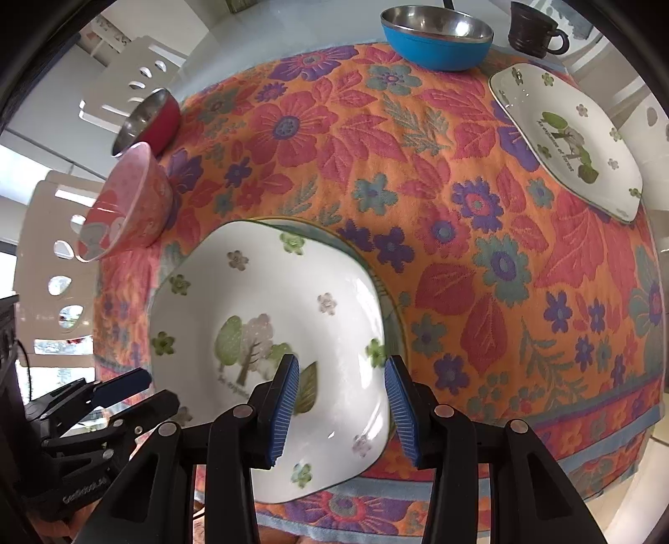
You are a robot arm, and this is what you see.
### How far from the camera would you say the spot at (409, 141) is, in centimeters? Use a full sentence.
Seen from the camera, the spot at (409, 141) lies at a depth of 18.4 cm.

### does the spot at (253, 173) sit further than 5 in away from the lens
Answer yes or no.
yes

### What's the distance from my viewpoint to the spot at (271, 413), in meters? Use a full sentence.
The range from the camera to the spot at (271, 413) is 0.079 m.

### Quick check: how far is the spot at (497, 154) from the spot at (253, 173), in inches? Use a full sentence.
As the crow flies, the spot at (497, 154) to the spot at (253, 173) is 8.7 in.

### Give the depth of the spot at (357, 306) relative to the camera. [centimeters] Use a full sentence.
The distance between the lens and the spot at (357, 306) is 14.1 cm.

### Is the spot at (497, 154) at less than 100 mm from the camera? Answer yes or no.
no

